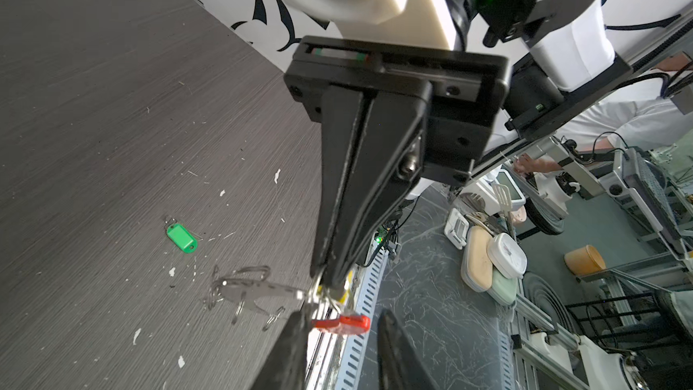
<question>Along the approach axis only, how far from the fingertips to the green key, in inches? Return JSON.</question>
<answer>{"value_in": 10.3}</answer>
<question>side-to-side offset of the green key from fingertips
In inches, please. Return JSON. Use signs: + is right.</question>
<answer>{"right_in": -9.3}</answer>
